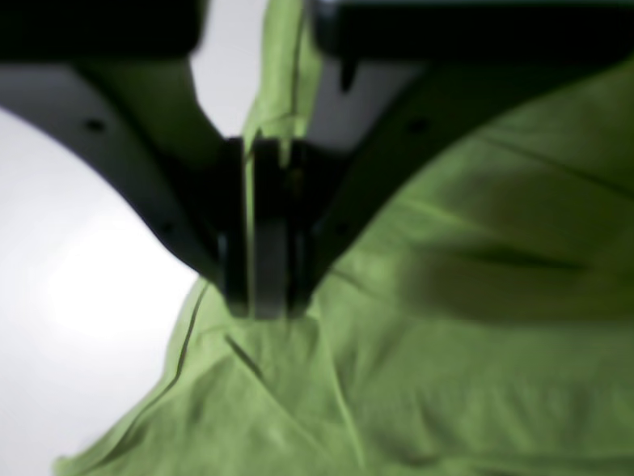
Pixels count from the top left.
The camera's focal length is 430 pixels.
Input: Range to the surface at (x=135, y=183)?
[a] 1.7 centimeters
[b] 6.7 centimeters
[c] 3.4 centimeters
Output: b
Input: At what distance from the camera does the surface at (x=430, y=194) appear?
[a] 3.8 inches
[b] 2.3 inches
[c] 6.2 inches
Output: c
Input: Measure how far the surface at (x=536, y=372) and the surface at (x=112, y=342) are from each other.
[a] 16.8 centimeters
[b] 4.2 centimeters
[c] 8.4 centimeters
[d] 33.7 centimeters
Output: a
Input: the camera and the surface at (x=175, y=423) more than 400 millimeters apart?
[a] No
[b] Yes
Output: a
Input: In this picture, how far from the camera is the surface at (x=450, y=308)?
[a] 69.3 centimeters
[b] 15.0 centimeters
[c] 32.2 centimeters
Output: b
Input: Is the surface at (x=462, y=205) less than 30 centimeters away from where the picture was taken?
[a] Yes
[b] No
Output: a
